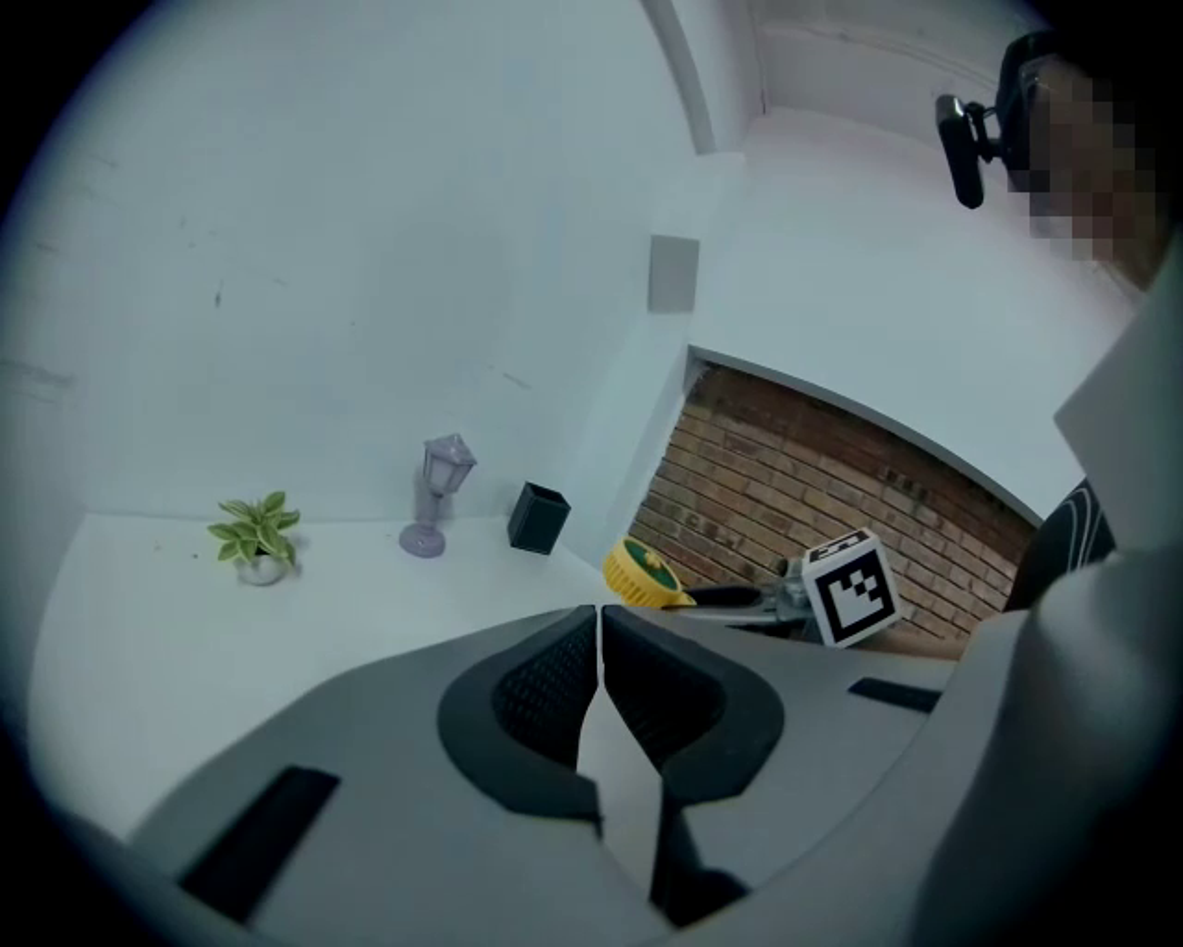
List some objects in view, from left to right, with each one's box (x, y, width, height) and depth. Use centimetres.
- purple lantern lamp: [399, 435, 78, 124]; 35.9 cm
- black square cup: [508, 483, 63, 72]; 54.3 cm

